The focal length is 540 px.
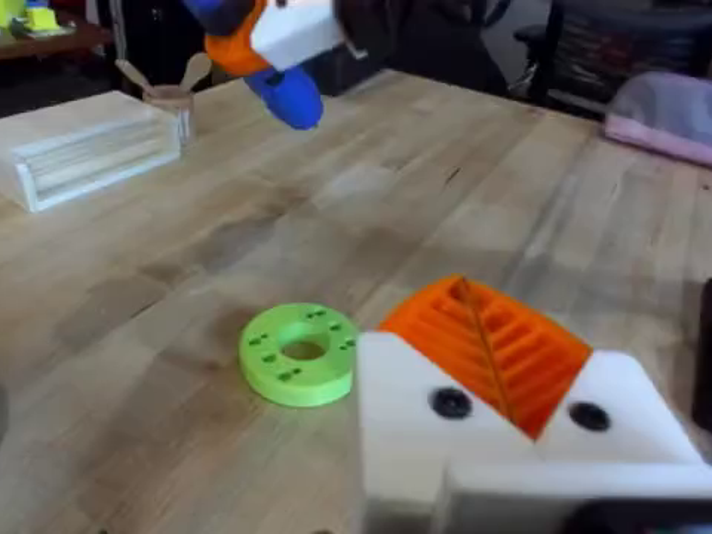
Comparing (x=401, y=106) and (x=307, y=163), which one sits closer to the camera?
(x=307, y=163)

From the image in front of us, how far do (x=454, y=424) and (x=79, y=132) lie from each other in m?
0.58

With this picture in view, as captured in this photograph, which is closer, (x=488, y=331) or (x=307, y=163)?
(x=488, y=331)

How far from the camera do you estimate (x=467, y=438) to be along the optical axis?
0.10 metres

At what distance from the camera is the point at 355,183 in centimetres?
64.0

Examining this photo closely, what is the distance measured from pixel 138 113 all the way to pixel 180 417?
0.41 meters

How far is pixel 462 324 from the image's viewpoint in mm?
150

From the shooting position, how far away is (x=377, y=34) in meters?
0.32

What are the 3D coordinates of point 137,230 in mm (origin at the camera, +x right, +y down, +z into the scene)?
(-213, -35, 515)

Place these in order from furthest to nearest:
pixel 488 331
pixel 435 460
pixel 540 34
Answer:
pixel 540 34
pixel 488 331
pixel 435 460

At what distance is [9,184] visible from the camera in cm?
51.9

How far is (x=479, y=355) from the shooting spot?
138 millimetres

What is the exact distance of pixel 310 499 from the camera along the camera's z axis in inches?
12.27

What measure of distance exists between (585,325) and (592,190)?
0.914 feet

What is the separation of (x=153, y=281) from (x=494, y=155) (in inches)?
19.39

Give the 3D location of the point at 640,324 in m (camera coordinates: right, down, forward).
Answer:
(0.244, 0.049, 0.478)

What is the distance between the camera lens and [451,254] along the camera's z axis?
1.762ft

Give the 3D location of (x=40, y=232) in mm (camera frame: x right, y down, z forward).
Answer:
(-298, -33, 496)

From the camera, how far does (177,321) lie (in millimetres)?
420

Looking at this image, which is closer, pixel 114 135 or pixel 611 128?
pixel 114 135

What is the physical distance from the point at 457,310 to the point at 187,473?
23.4 centimetres

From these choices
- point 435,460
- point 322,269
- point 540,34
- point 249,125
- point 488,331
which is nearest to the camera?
point 435,460

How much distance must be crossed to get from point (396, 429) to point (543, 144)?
2.508ft
